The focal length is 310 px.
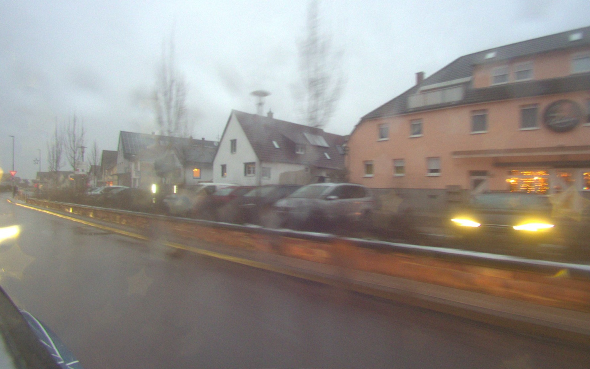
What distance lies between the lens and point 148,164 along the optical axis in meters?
53.9

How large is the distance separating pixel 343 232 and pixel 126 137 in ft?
223

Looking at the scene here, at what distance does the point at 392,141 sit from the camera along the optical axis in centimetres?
2211

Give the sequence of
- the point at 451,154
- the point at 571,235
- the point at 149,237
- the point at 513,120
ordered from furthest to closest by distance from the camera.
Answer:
the point at 451,154
the point at 513,120
the point at 149,237
the point at 571,235

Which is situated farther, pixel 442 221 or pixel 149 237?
pixel 149 237

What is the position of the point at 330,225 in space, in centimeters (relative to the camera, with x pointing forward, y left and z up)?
(684, -88, -91)

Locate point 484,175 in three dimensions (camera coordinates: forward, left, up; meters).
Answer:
(18.75, -11.86, 0.46)

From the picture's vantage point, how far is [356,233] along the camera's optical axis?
5.94m

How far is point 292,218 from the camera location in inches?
280

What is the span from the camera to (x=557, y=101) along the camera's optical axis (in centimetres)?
1652

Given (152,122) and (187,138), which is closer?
(152,122)

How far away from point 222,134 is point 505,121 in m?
24.7

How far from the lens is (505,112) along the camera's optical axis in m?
17.9

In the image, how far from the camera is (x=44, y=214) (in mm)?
19751

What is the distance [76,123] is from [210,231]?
1912cm

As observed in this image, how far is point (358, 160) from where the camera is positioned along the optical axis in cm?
2391

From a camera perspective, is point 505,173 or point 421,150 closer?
point 505,173

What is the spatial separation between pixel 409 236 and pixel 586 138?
56.4ft

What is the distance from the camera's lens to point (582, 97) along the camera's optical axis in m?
16.0

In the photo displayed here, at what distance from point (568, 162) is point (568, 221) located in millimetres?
16484

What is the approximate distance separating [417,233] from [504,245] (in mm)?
1294

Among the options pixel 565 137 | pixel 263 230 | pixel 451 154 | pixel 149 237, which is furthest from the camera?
pixel 451 154

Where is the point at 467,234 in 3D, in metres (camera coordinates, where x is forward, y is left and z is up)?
(5.52, -3.18, -0.89)
